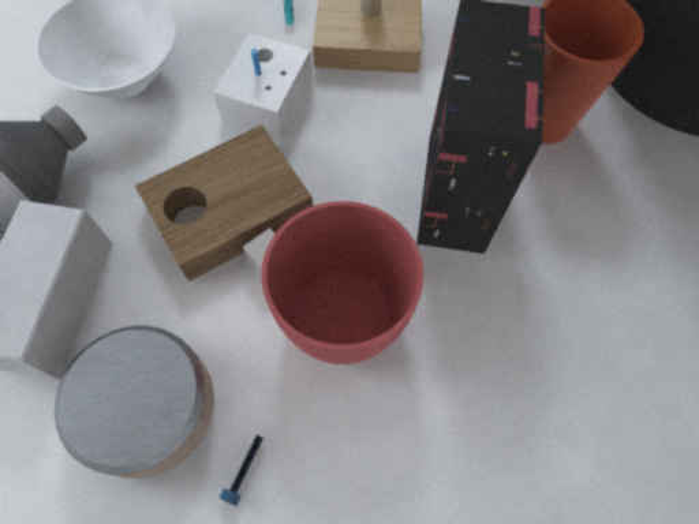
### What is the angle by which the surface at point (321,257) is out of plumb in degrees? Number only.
14

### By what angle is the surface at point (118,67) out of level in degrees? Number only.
0

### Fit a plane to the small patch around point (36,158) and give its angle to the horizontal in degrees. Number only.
61

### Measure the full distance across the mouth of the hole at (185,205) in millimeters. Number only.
29

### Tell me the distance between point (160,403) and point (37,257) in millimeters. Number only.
117

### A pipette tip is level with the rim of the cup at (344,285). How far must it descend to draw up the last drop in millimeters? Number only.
69

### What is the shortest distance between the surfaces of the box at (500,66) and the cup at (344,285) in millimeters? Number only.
29

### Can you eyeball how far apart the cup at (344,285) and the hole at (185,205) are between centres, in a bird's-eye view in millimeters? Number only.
127

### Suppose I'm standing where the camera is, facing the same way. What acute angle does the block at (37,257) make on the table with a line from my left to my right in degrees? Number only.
80

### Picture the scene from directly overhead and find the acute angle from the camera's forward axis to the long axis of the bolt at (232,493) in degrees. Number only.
23

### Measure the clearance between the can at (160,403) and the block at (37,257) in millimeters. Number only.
16

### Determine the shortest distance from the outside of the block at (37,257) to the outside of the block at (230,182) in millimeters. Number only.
32

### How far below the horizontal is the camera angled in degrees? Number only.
65

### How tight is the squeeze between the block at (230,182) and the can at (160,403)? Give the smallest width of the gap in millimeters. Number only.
43

